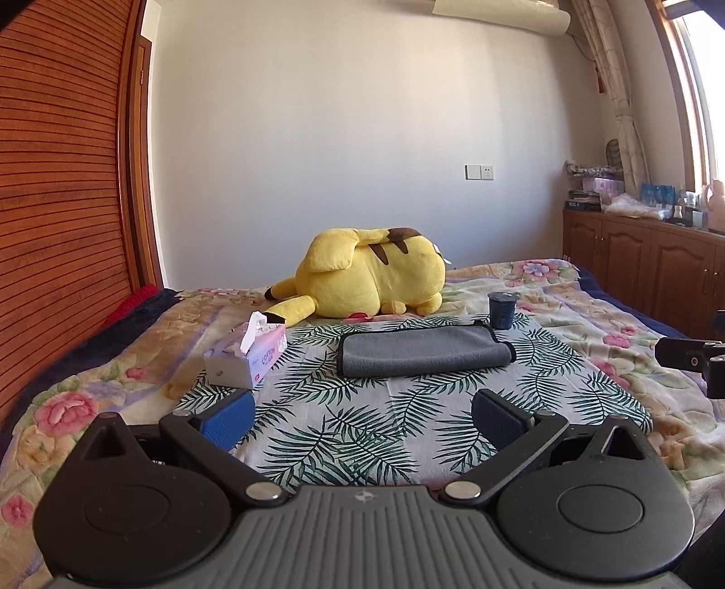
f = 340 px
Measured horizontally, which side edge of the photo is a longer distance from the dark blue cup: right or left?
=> left
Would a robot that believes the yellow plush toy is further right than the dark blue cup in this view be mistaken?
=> yes
